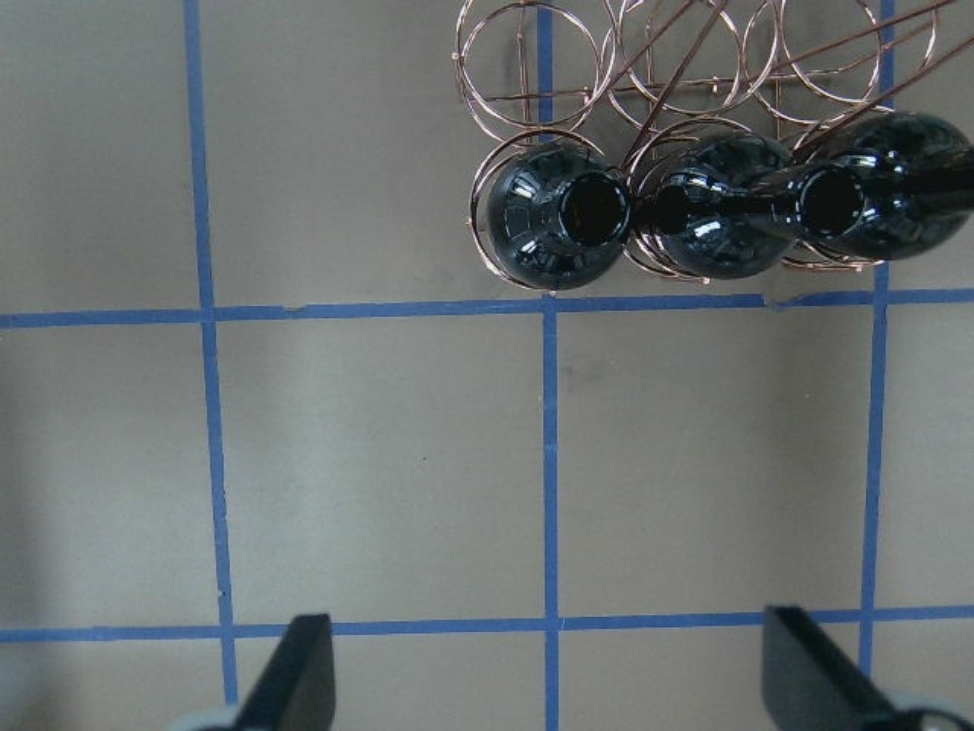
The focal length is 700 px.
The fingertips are 0.351 m off the table.
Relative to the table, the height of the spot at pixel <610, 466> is 0.000 m.
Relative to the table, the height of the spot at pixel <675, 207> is 0.154 m.
